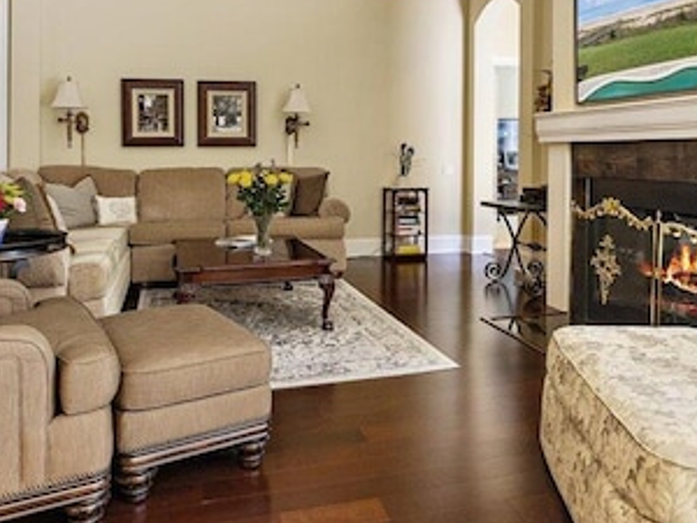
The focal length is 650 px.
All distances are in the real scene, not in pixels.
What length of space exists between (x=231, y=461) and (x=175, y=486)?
0.24 m

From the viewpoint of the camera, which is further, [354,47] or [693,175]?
[354,47]

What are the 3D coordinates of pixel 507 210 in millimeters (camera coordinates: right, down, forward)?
(1275, -425, 5176)

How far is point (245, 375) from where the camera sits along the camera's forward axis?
229cm

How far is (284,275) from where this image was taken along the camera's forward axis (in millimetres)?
3789

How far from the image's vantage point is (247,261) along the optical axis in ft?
12.8

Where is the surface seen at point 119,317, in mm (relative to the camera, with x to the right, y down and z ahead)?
(-885, 206, 2560)

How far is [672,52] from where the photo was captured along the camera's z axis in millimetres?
3364

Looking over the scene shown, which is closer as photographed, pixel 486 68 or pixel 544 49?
pixel 544 49

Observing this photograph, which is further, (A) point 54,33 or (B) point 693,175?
(A) point 54,33

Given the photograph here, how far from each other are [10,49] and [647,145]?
17.6ft

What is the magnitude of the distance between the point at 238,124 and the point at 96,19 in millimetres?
1651

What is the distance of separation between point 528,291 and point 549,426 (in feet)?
9.88

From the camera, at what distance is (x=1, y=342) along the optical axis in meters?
1.76

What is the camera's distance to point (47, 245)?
10.5ft

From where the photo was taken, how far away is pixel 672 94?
3404mm

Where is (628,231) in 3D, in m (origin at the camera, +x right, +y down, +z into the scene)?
(1.68, -0.19, 3.89)

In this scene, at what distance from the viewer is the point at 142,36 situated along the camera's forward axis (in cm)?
624

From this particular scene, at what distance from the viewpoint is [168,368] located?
2125 mm

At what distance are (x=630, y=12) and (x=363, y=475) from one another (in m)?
2.98

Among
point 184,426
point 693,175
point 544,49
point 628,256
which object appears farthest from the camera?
point 544,49

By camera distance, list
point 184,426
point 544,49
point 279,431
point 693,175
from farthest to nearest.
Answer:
point 544,49
point 693,175
point 279,431
point 184,426

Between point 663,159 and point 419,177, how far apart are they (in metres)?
3.83
